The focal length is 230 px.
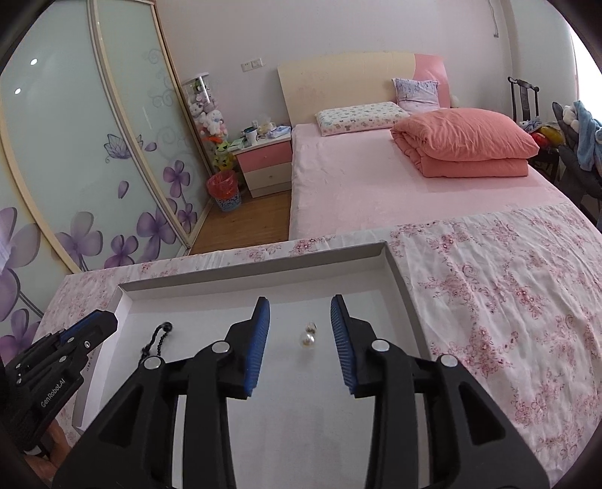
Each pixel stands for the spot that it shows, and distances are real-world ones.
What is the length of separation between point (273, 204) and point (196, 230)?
654mm

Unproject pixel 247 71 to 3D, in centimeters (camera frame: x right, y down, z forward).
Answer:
(-43.9, -143.8, 150.8)

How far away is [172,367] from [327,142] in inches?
57.59

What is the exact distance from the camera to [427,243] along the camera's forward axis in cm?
22.3

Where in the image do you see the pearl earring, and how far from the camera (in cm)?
(309, 337), 17.7 cm

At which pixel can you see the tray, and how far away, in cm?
[395, 278], 17.7 cm

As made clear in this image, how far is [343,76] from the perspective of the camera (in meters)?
1.48

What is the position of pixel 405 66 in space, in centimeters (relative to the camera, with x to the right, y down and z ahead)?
(87.7, -148.6, 136.4)

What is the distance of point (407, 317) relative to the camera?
0.15 metres

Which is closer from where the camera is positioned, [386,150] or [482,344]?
[482,344]

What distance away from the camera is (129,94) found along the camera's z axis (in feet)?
3.14

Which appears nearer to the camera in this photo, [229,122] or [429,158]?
[429,158]

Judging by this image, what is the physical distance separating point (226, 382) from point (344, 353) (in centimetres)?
4.5

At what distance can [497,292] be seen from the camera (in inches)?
6.16

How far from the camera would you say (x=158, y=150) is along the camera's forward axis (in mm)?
1319

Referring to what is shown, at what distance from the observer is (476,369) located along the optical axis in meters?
0.12

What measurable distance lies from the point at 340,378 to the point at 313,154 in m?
1.26

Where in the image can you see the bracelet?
(158, 339)

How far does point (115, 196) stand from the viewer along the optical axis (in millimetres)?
960

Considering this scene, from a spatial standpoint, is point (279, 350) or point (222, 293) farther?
point (222, 293)
